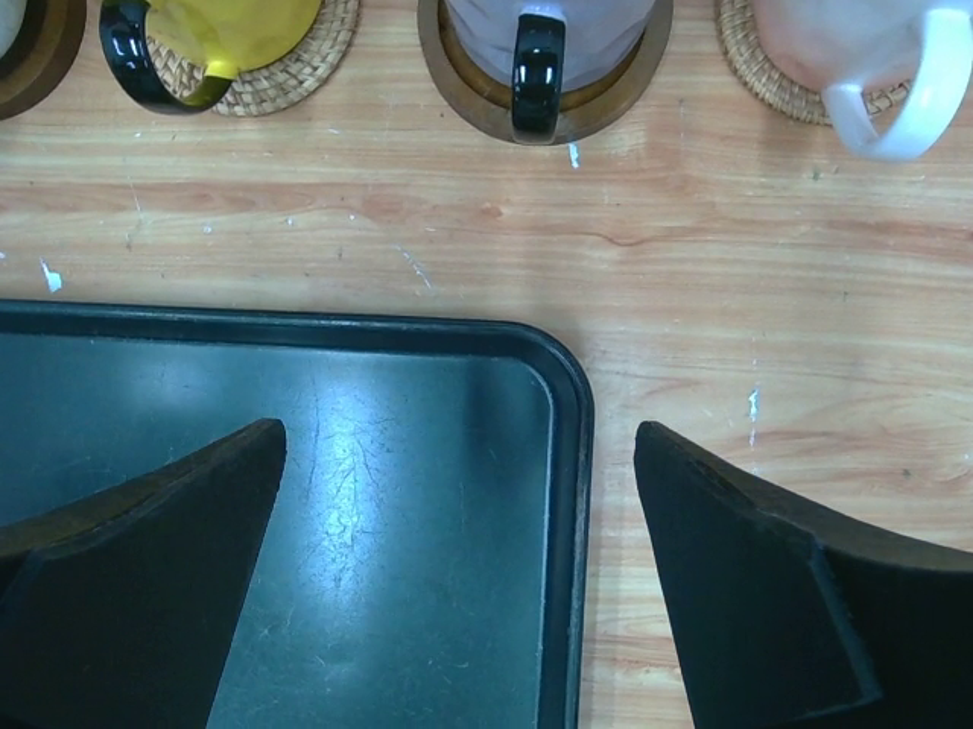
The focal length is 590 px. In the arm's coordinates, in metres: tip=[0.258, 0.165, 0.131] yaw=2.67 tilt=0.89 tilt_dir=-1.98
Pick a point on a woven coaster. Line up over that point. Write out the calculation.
Woven coaster: at (268, 90)
Where the gripper would land: (486, 409)
Offset right in the image ≈ -0.100 m
Offset up in the image ≈ 0.145 m
Image right, in the arm's axes = (cos(yaw), sin(yaw)) = (cos(2.67), sin(2.67)) = (-0.891, 0.454)
Image up, in the arm's axes = (-sin(yaw), cos(yaw)) = (-0.454, -0.891)
Move = offset right × image right + offset up × image up = -0.100 × (-0.891, 0.454) + 0.145 × (-0.454, -0.891) = (0.023, -0.175) m
Target = tip + move = (0.258, 0.165) + (0.023, -0.175) = (0.281, -0.010) m
Length of the move = √(0.023² + (-0.175)²) = 0.177 m
Lined up before the move (within 0.02 m)? 0.177 ≥ 0.02, so no
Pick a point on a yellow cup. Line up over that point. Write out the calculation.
Yellow cup: at (228, 37)
Where the gripper would land: (486, 409)
Offset right in the image ≈ -0.100 m
Offset up in the image ≈ 0.149 m
Image right, in the arm's axes = (cos(yaw), sin(yaw)) = (cos(2.67), sin(2.67)) = (-0.891, 0.454)
Image up, in the arm's axes = (-sin(yaw), cos(yaw)) = (-0.454, -0.891)
Move = offset right × image right + offset up × image up = -0.100 × (-0.891, 0.454) + 0.149 × (-0.454, -0.891) = (0.021, -0.178) m
Target = tip + move = (0.258, 0.165) + (0.021, -0.178) = (0.279, -0.013) m
Length of the move = √(0.021² + (-0.178)²) = 0.179 m
Lined up before the move (within 0.02 m)? 0.179 ≥ 0.02, so no
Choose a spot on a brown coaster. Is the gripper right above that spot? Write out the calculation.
Brown coaster: at (41, 53)
Where the gripper would land: (486, 409)
Offset right in the image ≈ -0.204 m
Offset up in the image ≈ 0.162 m
Image right, in the arm's axes = (cos(yaw), sin(yaw)) = (cos(2.67), sin(2.67)) = (-0.891, 0.454)
Image up, in the arm's axes = (-sin(yaw), cos(yaw)) = (-0.454, -0.891)
Move = offset right × image right + offset up × image up = -0.204 × (-0.891, 0.454) + 0.162 × (-0.454, -0.891) = (0.108, -0.237) m
Target = tip + move = (0.258, 0.165) + (0.108, -0.237) = (0.366, -0.072) m
Length of the move = √(0.108² + (-0.237)²) = 0.260 m
Lined up (within 0.02 m)? 0.260 ≥ 0.02, so no
